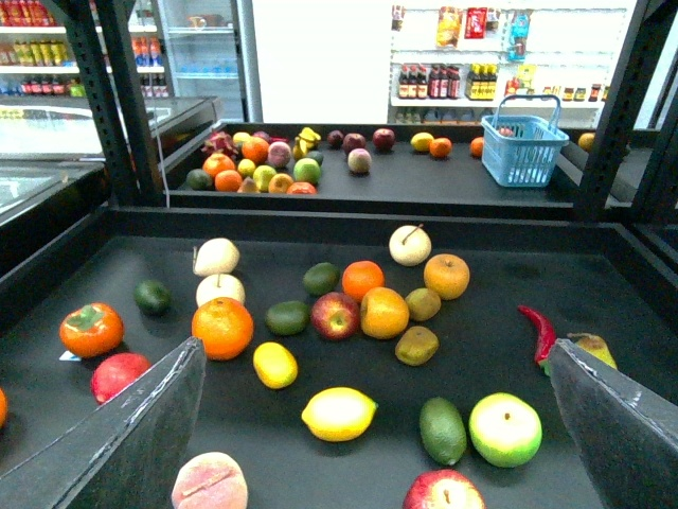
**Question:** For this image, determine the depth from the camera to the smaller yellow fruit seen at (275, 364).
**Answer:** 61.8 centimeters

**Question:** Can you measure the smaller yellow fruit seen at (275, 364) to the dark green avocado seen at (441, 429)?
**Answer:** 24.6 centimeters

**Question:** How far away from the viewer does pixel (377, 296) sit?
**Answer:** 72.2 centimeters

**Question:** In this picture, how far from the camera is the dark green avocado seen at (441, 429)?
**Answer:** 52.6 centimeters

